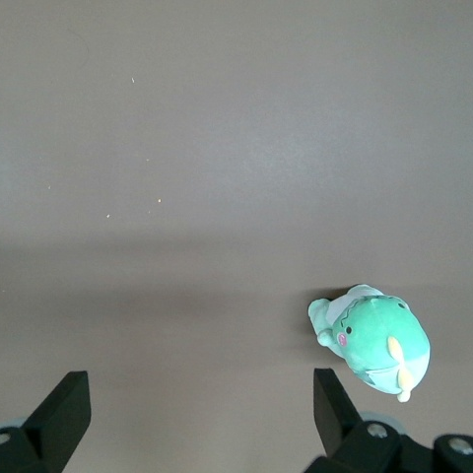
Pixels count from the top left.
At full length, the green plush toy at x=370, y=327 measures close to 151 mm.
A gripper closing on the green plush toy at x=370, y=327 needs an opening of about 97 mm.
